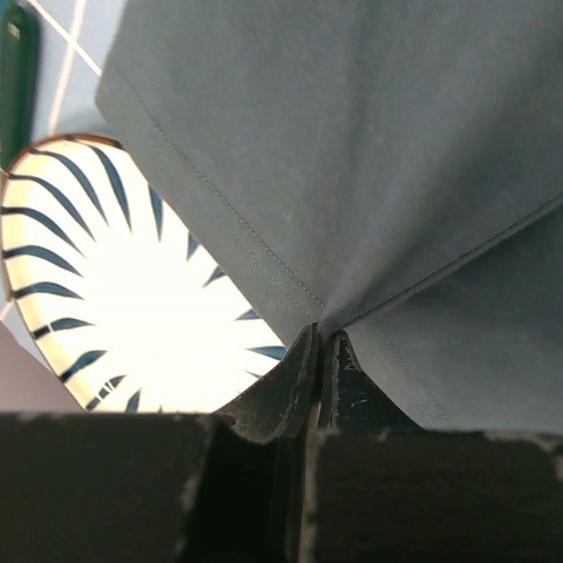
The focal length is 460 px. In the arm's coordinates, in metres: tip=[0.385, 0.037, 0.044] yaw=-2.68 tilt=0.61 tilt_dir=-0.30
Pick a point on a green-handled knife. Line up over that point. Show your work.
Green-handled knife: at (18, 47)
Spot straight below the gripper: (363, 303)
Offset right in the image ≈ -0.156 m
Offset up in the image ≈ 0.084 m
Image right, in the arm's axes = (cos(yaw), sin(yaw)) = (cos(-2.68), sin(-2.68)) = (-0.895, -0.445)
Image up, in the arm's axes = (-sin(yaw), cos(yaw)) = (0.445, -0.895)
Move = offset right × image right + offset up × image up = -0.156 × (-0.895, -0.445) + 0.084 × (0.445, -0.895) = (0.177, -0.006) m
New position = tip + move = (0.385, 0.037) + (0.177, -0.006) = (0.562, 0.031) m
Distance to move = √(0.177² + (-0.006)²) = 0.177 m
Lined up to begin with (within 0.02 m)? 0.177 ≥ 0.02, so no
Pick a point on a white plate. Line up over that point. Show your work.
White plate: at (135, 317)
Spot straight below the gripper: (363, 303)
Offset right in the image ≈ -0.127 m
Offset up in the image ≈ -0.040 m
Image right, in the arm's axes = (cos(yaw), sin(yaw)) = (cos(-2.68), sin(-2.68)) = (-0.895, -0.445)
Image up, in the arm's axes = (-sin(yaw), cos(yaw)) = (0.445, -0.895)
Move = offset right × image right + offset up × image up = -0.127 × (-0.895, -0.445) + (-0.040) × (0.445, -0.895) = (0.096, 0.092) m
New position = tip + move = (0.385, 0.037) + (0.096, 0.092) = (0.481, 0.129) m
Distance to move = √(0.096² + 0.092²) = 0.133 m
Lined up to begin with (within 0.02 m)? 0.133 ≥ 0.02, so no
